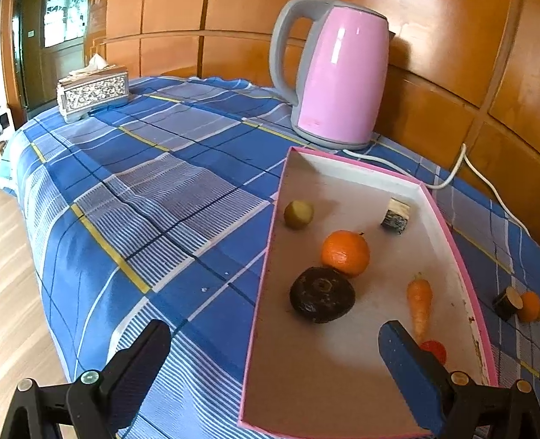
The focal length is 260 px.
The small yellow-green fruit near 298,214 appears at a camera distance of 232 millimetres.
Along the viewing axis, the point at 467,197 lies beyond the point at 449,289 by 183 millimetres.
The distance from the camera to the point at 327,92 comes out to 353 millimetres.
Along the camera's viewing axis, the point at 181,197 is 261 millimetres out.
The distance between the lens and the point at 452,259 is 214 millimetres.
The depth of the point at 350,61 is 317 millimetres.
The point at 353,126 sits 379 millimetres from the camera.
